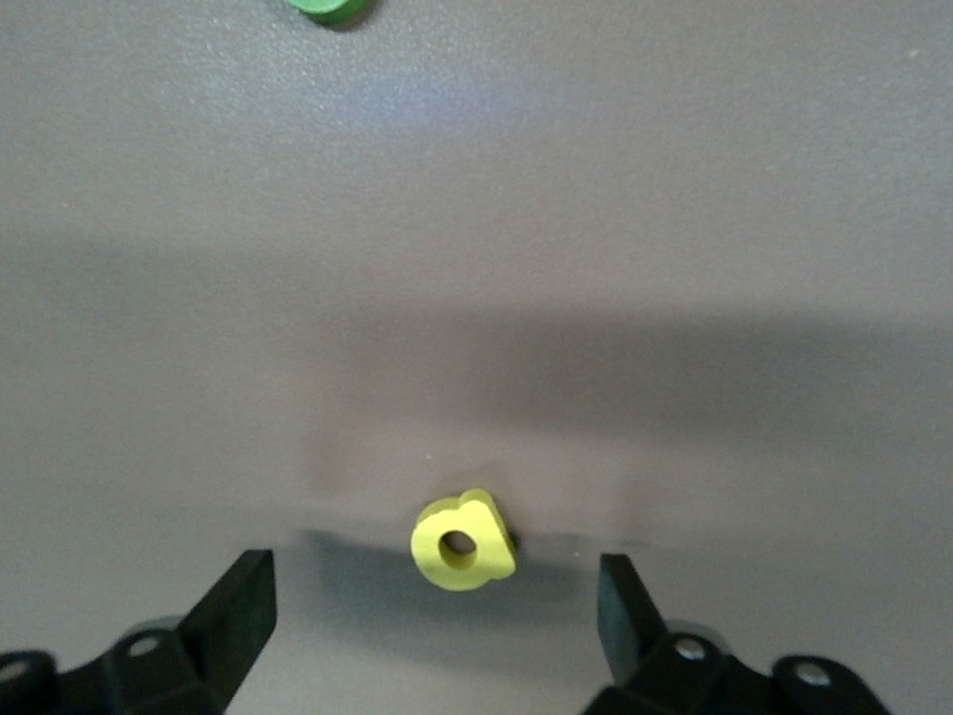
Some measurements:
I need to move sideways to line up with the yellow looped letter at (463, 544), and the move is six millimetres right.
